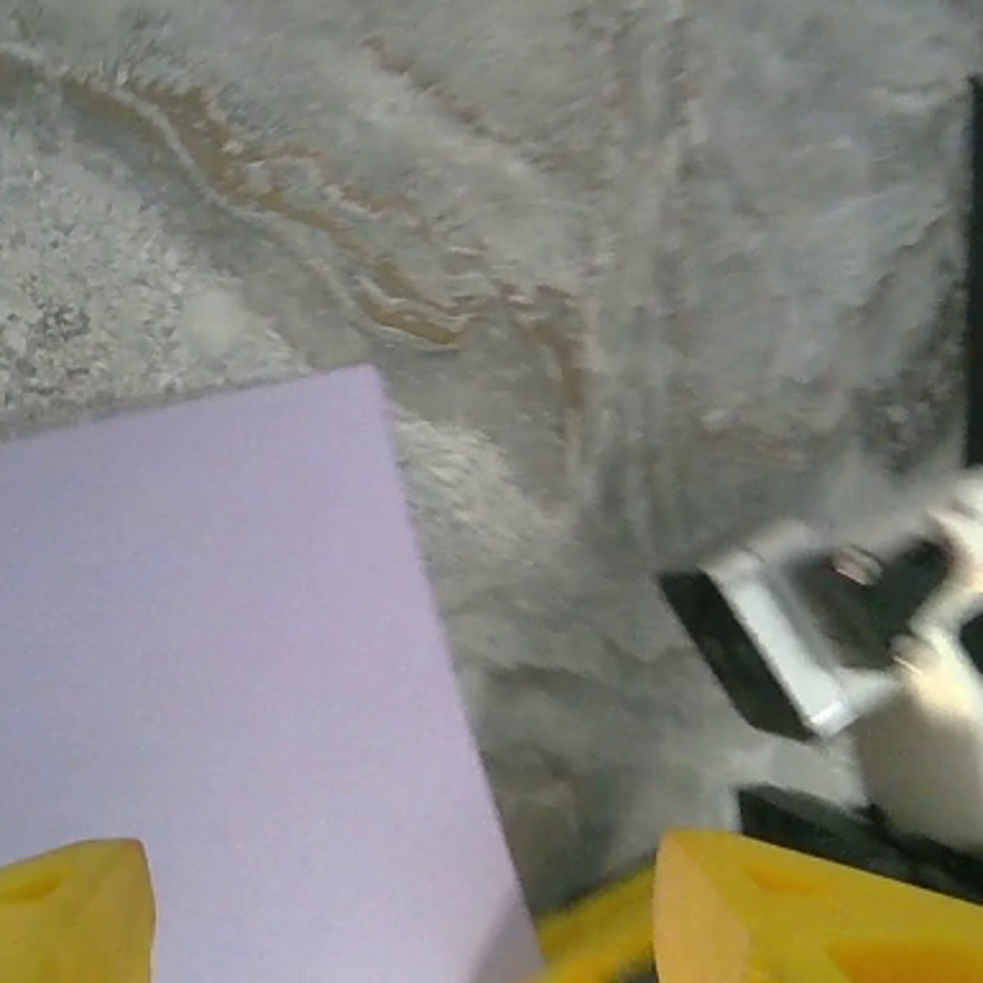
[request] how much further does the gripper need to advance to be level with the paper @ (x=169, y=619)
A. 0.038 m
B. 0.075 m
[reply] B
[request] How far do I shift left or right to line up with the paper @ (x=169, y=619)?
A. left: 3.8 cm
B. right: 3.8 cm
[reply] A
